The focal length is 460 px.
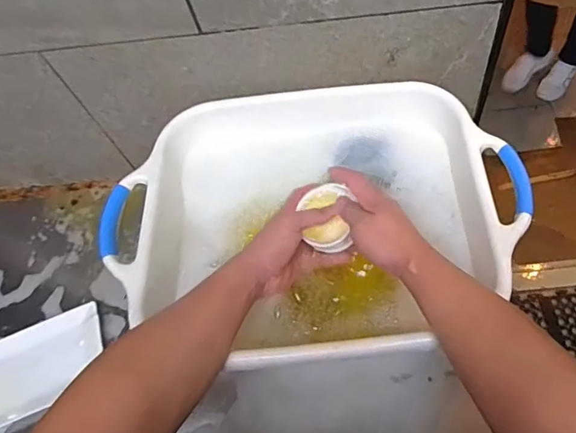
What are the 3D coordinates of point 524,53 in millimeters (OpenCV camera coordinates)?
(1017, -700, 1815)

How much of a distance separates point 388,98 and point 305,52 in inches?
5.61

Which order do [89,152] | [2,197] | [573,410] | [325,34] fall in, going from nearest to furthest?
1. [573,410]
2. [325,34]
3. [89,152]
4. [2,197]

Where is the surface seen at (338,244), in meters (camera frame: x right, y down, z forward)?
(0.065, 0.034, 0.568)

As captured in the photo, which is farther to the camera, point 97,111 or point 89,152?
point 89,152

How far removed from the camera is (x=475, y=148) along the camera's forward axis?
565 mm

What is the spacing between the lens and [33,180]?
90.8 cm

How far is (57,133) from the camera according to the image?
77.7 cm

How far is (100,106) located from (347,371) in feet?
1.703

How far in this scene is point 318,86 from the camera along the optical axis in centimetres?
66.2

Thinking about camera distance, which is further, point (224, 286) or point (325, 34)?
point (325, 34)

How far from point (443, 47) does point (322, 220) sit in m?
0.291

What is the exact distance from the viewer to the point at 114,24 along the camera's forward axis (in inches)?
22.73

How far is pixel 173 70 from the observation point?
0.638 metres

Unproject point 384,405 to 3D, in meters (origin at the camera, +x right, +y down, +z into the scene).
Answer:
(0.133, 0.252, 0.622)

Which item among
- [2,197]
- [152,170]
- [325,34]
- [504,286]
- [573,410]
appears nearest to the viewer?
[573,410]

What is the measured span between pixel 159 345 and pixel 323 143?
0.371 metres

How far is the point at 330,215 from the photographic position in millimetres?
550

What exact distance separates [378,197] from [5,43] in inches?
19.24

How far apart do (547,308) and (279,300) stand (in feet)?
4.075

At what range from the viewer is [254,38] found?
0.593 meters

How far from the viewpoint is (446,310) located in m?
0.433

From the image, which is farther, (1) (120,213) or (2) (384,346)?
(1) (120,213)
